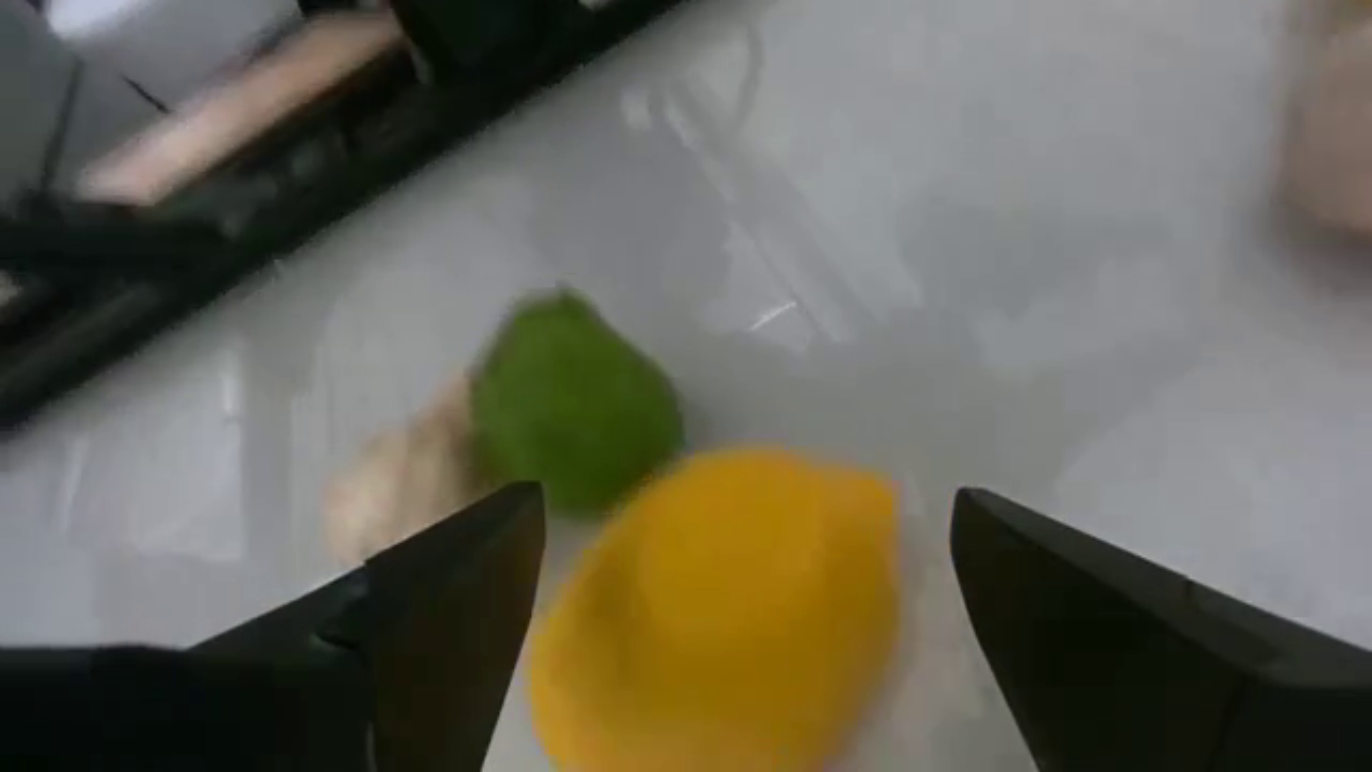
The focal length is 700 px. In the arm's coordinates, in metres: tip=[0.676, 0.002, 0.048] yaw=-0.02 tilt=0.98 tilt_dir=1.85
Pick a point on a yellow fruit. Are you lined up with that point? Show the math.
Yellow fruit: pixel (719, 612)
Where the gripper would land if lowered straight down: (754, 507)
Gap right in the image ≈ -0.007 m
Gap up in the image ≈ -0.016 m
Image right, in the arm's axes = (cos(yaw), sin(yaw)) = (cos(-0.02), sin(-0.02)) = (1.000, -0.020)
Image up, in the arm's axes = (-sin(yaw), cos(yaw)) = (0.020, 1.000)
Move = gap right * image right + gap up * image up = -0.007 * (1.000, -0.020) + (-0.016) * (0.020, 1.000) = (-0.007, -0.016) m
New position = tip + move = (0.676, 0.002) + (-0.007, -0.016) = (0.669, -0.014) m
Length of the move = sqrt((-0.007)^2 + (-0.016)^2) = 0.017 m
Lined up (within 0.02 m)? 0.017 < 0.02, so yes
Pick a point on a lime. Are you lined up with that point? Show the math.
Lime: pixel (573, 402)
Where the gripper would land if lowered straight down: (754, 507)
Gap right in the image ≈ -0.036 m
Gap up in the image ≈ 0.027 m
Image right, in the arm's axes = (cos(yaw), sin(yaw)) = (cos(-0.02), sin(-0.02)) = (1.000, -0.020)
Image up, in the arm's axes = (-sin(yaw), cos(yaw)) = (0.020, 1.000)
Move = gap right * image right + gap up * image up = -0.036 * (1.000, -0.020) + 0.027 * (0.020, 1.000) = (-0.035, 0.028) m
New position = tip + move = (0.676, 0.002) + (-0.035, 0.028) = (0.641, 0.030) m
Length of the move = sqrt((-0.035)^2 + 0.028^2) = 0.045 m
Lined up (within 0.02 m)? 0.045 >= 0.02, so no
